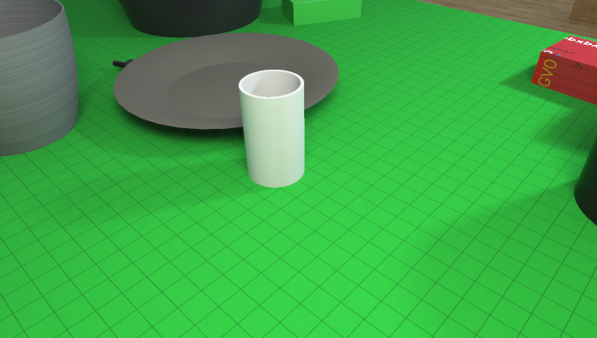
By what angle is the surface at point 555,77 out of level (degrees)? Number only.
90
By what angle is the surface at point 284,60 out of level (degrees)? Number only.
22
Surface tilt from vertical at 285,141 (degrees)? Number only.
0
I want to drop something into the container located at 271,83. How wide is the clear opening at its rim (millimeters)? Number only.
37
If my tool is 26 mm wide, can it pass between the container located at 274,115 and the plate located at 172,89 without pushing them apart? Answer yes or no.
No.
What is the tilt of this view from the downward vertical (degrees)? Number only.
53
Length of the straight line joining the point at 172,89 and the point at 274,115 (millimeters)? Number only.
183
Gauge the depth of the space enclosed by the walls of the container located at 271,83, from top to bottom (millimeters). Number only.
64
